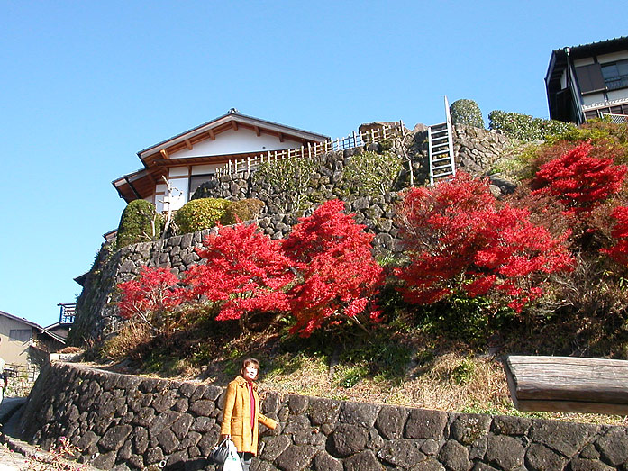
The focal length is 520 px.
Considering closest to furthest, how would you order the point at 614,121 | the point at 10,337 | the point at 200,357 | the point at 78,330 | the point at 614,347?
the point at 614,347 < the point at 200,357 < the point at 78,330 < the point at 614,121 < the point at 10,337

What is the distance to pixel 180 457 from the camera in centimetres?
828

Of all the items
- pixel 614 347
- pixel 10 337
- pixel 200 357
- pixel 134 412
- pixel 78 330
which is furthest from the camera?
pixel 10 337

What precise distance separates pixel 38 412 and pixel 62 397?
1.33m

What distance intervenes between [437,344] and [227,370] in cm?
437

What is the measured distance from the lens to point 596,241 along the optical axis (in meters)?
10.3

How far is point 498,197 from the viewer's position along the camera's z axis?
46.7ft

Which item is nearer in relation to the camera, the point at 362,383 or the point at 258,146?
the point at 362,383

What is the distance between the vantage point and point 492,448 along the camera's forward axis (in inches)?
242

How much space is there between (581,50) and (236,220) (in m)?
21.7

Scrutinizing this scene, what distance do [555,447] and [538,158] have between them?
10.8 meters

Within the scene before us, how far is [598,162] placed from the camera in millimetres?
11312

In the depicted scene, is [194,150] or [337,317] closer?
[337,317]

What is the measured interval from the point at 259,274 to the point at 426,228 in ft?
11.8

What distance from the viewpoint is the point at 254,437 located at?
21.1 feet

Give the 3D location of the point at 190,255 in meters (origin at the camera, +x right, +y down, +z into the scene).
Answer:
(-4.06, 0.65, 17.12)

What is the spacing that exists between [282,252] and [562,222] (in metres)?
5.75

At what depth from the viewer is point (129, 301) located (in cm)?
1366

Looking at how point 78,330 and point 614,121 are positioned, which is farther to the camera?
point 614,121

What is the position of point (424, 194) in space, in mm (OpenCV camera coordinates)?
(2347, -859, 11023)

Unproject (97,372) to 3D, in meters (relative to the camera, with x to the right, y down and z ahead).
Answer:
(-4.76, 3.02, 11.46)

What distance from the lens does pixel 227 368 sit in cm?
1098

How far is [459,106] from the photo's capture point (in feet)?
81.5
